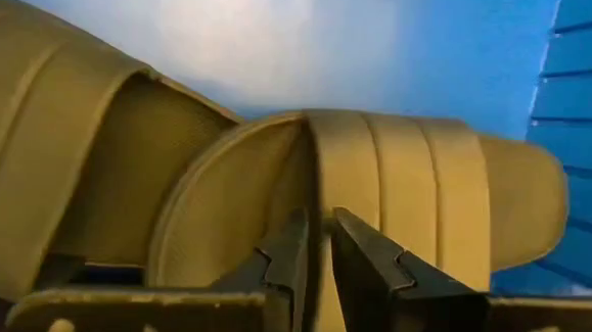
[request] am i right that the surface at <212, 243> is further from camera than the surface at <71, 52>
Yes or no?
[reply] yes
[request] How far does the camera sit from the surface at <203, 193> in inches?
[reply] 5.0 inches
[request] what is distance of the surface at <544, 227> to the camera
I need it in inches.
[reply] 6.7 inches
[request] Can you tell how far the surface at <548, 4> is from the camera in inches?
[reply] 8.6 inches
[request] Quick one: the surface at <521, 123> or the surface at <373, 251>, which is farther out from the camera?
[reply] the surface at <521, 123>
